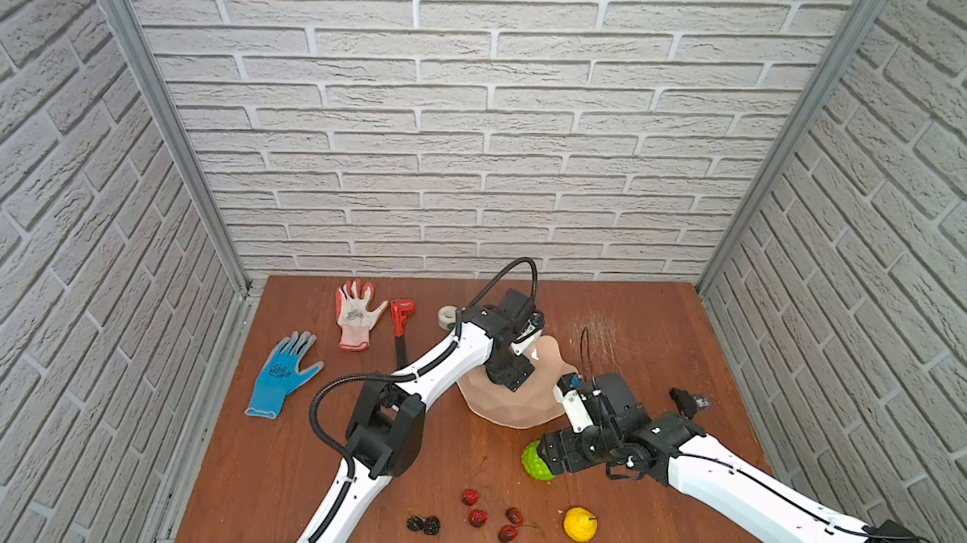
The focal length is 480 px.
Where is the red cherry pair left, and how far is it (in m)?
(470, 497), 0.871 m
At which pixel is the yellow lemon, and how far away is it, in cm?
(580, 525), 81.8 cm
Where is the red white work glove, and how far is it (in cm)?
(356, 315), 116.1 cm
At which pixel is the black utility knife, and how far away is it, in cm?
(687, 404), 101.5 cm
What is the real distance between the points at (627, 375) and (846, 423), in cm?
38.7
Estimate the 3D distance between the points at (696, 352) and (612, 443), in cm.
57.6
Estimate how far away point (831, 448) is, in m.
0.861
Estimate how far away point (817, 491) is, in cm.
90.1
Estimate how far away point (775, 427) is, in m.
1.010
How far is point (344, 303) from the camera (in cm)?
119.0
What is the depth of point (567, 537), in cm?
84.0
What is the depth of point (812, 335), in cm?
91.1
